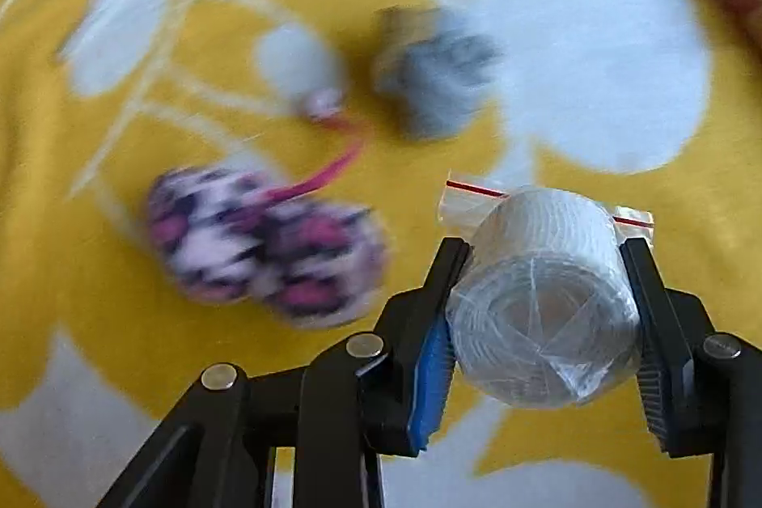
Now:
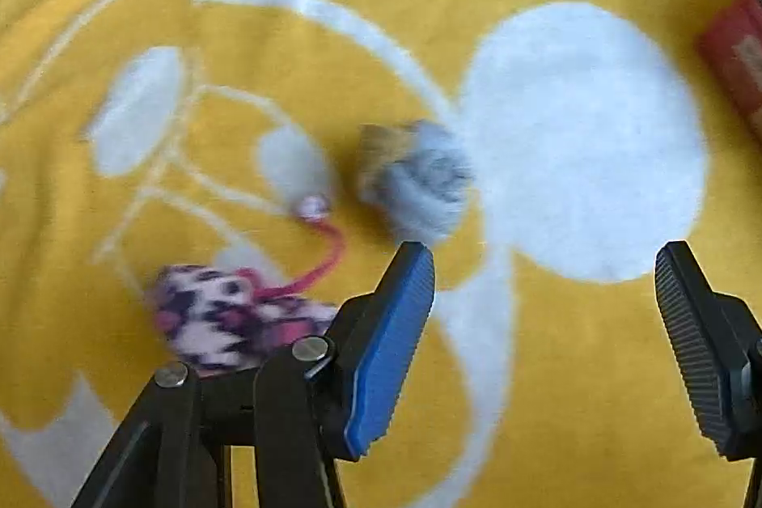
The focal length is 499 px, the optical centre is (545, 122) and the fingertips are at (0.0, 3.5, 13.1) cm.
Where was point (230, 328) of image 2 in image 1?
[241, 231]
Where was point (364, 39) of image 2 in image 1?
out of view
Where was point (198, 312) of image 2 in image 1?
[204, 217]
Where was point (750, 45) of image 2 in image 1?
out of view
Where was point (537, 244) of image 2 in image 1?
[557, 135]
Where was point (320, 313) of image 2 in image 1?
[342, 210]
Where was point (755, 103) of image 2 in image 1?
[749, 5]
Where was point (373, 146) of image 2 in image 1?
[390, 29]
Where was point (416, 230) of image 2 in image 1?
[438, 117]
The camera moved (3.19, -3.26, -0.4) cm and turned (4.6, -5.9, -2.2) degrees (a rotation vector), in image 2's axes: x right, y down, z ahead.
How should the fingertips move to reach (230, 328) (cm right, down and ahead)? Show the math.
Match in image 1: (241, 231)
Lens distortion: too large to triangulate
Depth by eye ≈ 14.0 cm
Right of the camera ≈ -11.2 cm
Down from the camera ≈ 7.3 cm
Offset = (right, down, depth) − fingertips = (-11.2, 7.3, 14.0) − (0.0, 3.5, 13.1) = (-11.2, 3.8, 0.9) cm
Between the fingers? no
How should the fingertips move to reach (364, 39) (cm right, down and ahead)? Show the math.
Match in image 1: out of view, so can't triangulate
Depth by eye ≈ 24.3 cm
Right of the camera ≈ -9.3 cm
Down from the camera ≈ -4.3 cm
Offset = (right, down, depth) − fingertips = (-9.3, -4.3, 24.3) − (0.0, 3.5, 13.1) = (-9.3, -7.8, 11.2) cm
Between the fingers? no
